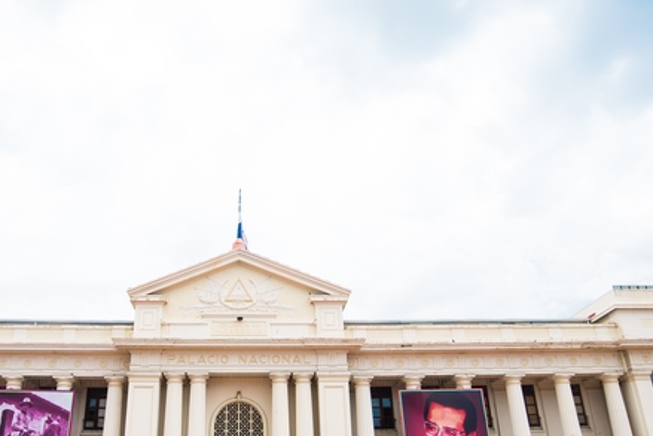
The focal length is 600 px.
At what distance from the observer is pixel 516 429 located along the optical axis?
2821 centimetres

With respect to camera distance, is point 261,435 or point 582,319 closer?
point 261,435

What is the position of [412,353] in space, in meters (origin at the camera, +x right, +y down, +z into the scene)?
(3.92, 6.42, 28.65)

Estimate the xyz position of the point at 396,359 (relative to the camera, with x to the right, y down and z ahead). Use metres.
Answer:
(3.17, 6.71, 28.59)

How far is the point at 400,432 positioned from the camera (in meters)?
28.7

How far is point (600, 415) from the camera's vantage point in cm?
3091

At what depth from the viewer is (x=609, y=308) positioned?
3116cm

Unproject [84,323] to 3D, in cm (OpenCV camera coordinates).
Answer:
(-1206, 530, 2839)

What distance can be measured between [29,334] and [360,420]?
636 inches

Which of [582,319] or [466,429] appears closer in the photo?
[466,429]

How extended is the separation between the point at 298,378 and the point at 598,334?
14809 millimetres

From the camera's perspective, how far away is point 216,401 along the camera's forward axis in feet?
89.3

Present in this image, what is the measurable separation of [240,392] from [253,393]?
63 cm

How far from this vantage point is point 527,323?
101 ft

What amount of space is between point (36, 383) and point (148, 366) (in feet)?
21.9

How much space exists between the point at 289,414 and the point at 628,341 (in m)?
16.1

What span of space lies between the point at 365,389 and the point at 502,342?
686 centimetres

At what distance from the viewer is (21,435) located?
24.1 meters

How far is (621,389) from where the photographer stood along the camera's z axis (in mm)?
30353

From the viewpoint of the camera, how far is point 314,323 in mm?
27981
